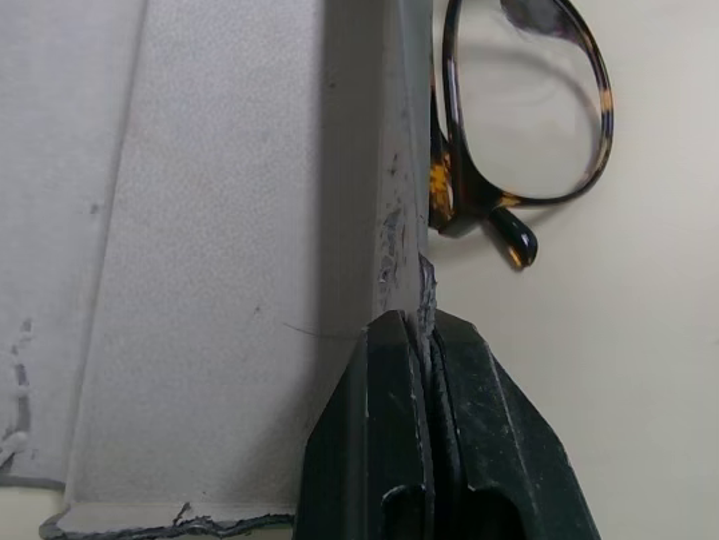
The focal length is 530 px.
the point at <246, 481>/the point at <79, 98> farther from lens: The point at <79, 98>
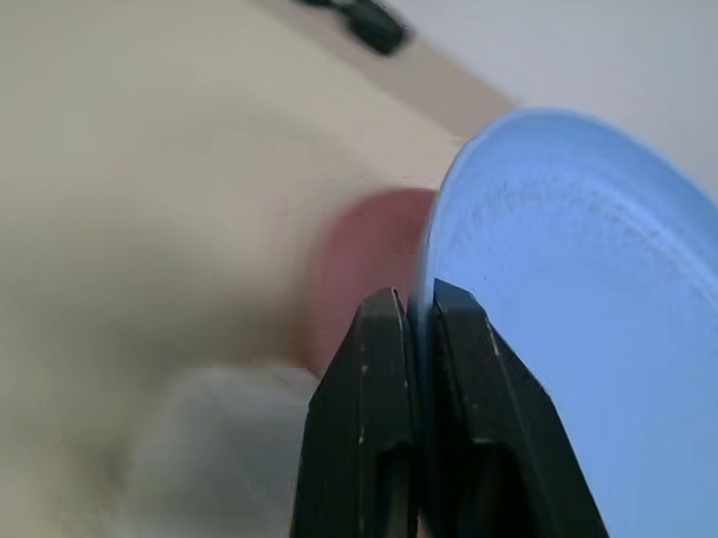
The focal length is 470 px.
the point at <554, 284>/the point at <681, 341> farther from lens: The point at <681, 341>
